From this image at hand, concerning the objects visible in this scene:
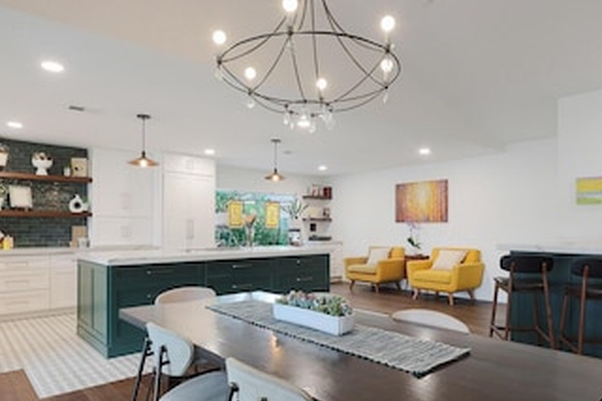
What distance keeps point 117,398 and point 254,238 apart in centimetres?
623

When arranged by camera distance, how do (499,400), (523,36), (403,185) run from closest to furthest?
(499,400) → (523,36) → (403,185)

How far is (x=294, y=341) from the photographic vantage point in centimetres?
177

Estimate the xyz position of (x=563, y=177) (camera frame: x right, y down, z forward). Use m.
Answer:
(2.97, -0.22, 4.76)

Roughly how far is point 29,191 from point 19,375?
3581 millimetres

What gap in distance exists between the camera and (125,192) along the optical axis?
666cm

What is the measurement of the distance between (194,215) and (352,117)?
3.23 metres

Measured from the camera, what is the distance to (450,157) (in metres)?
7.52

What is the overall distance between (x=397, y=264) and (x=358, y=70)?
4159 millimetres

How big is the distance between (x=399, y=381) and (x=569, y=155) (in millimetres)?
4475

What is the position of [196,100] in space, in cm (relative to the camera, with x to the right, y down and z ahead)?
(-103, -96, 440)

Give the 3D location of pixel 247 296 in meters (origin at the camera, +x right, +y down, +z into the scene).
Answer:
(-0.35, 0.66, 2.84)

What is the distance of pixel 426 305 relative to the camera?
661 centimetres

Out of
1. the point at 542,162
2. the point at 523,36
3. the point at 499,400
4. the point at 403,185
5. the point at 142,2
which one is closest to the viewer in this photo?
the point at 499,400

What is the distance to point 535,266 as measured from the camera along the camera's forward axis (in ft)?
11.2

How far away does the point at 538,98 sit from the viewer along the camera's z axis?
5.03 meters

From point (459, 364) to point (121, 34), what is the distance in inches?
118

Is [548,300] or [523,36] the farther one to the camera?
[523,36]

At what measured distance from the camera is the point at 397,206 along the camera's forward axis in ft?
27.9

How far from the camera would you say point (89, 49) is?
3272mm

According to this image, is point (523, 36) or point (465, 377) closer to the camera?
point (465, 377)

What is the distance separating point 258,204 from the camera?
9100 mm
